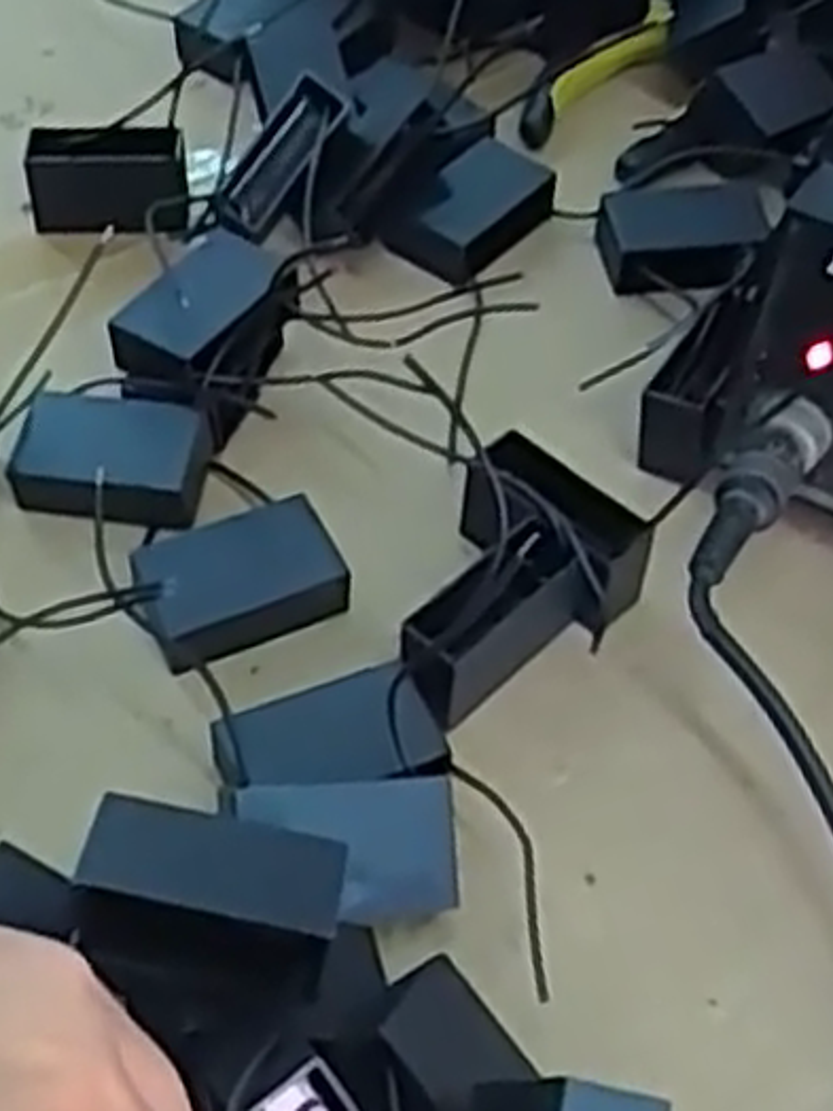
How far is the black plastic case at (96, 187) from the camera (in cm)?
47.5
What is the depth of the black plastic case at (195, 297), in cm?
41.8
